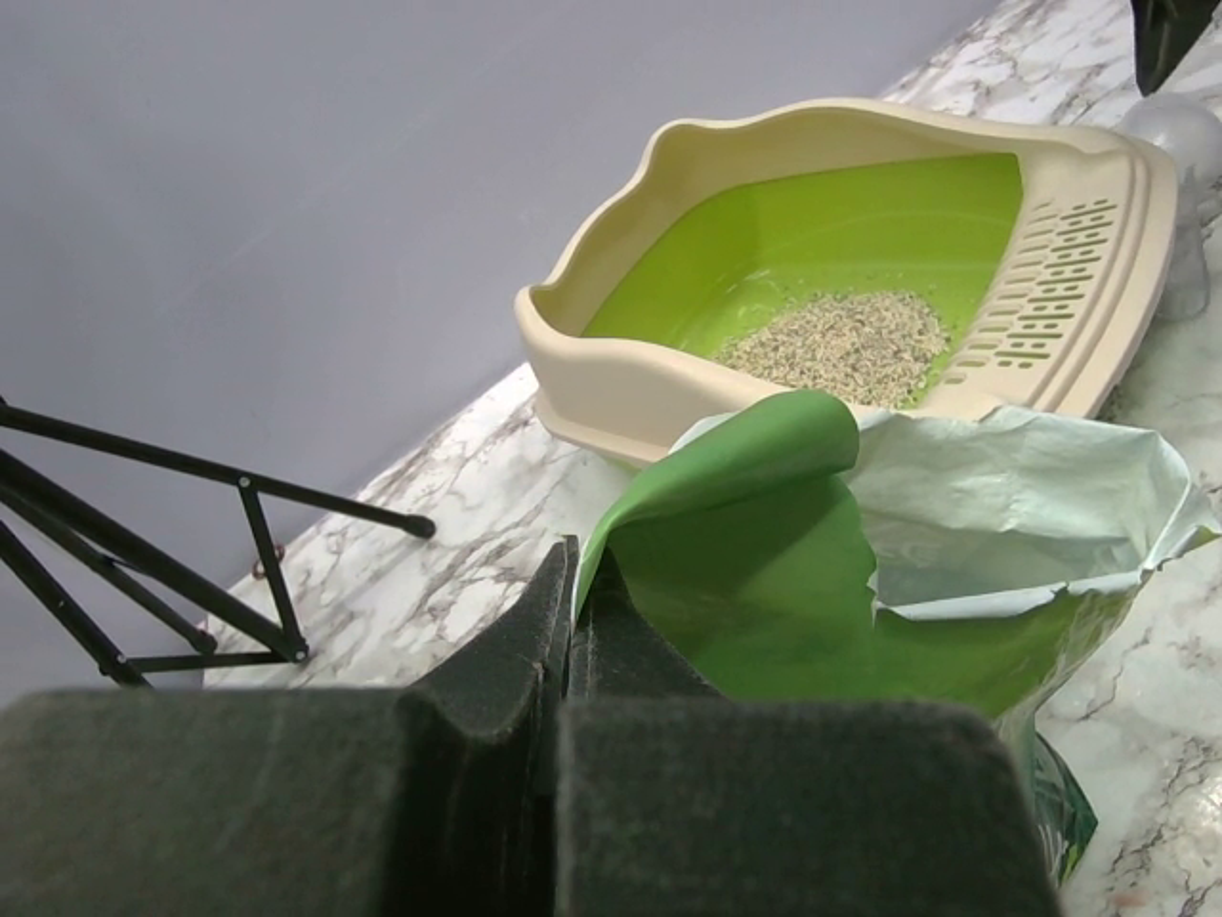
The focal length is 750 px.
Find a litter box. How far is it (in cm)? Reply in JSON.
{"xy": [1028, 230], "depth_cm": 40.0}
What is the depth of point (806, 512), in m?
0.145
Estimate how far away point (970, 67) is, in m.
0.701
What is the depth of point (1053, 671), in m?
0.168
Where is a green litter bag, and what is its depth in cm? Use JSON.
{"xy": [821, 558], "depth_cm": 14.9}
